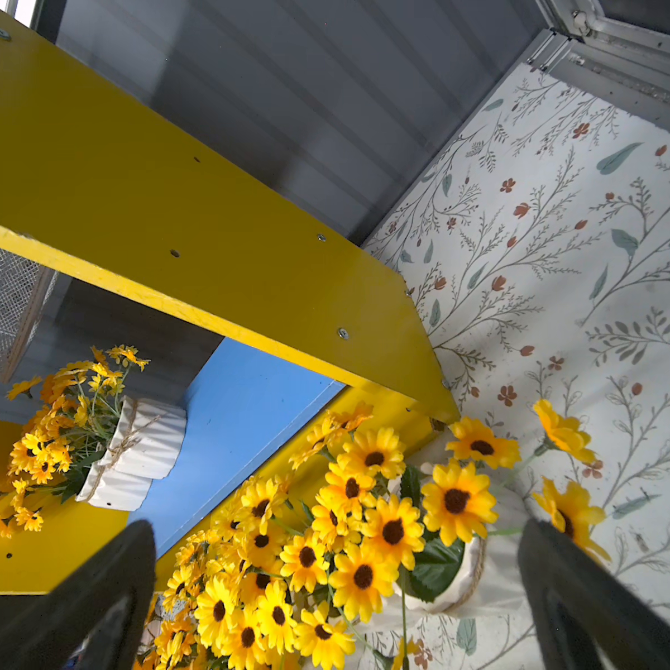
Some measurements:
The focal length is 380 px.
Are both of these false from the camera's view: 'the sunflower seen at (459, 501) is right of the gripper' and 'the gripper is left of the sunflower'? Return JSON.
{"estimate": "no"}
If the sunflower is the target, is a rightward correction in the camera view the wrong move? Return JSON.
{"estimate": "no"}
